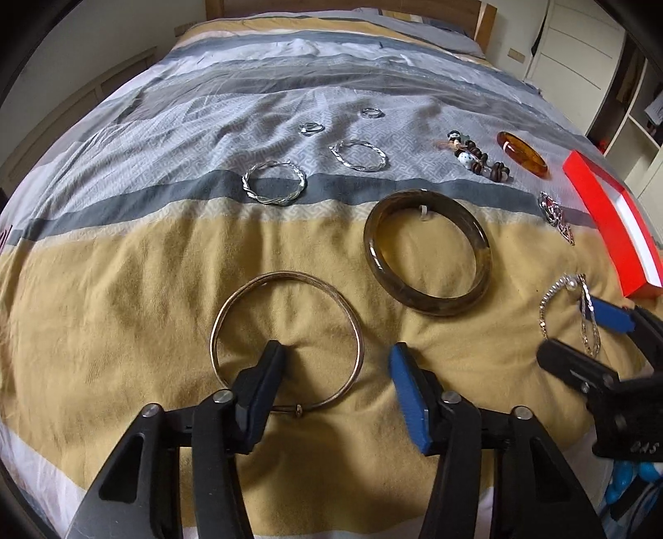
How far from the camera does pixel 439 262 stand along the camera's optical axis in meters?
0.128

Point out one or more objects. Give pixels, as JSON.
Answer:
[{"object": "beaded bracelet", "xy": [477, 160]}, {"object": "amber bangle", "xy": [522, 156]}, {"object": "silver ornament", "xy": [555, 216]}, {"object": "necklace", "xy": [570, 283]}, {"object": "thick brown bangle", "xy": [435, 309]}, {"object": "thin metal bangle", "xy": [290, 276]}]

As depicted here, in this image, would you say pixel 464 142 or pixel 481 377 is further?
pixel 464 142

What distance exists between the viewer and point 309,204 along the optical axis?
14.2 cm

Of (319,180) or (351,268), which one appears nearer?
(351,268)

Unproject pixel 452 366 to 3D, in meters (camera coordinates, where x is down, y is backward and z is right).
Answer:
(0.036, -0.097, 0.049)

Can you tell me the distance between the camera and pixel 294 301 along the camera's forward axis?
112mm

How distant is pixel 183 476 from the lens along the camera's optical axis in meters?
0.070

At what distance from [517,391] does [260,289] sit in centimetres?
12.9

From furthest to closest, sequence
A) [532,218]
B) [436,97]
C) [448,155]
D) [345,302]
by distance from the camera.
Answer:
[436,97] > [448,155] > [532,218] > [345,302]

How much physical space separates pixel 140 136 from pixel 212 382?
275 millimetres

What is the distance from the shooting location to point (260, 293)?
0.370ft

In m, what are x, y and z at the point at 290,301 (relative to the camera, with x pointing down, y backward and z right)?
(0.008, -0.112, -0.021)

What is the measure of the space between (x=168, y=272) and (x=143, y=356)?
46 mm

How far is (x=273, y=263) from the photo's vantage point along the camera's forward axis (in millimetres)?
121

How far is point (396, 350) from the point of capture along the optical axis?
0.100 metres

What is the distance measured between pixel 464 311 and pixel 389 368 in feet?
0.157

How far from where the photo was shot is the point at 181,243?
12.1 cm
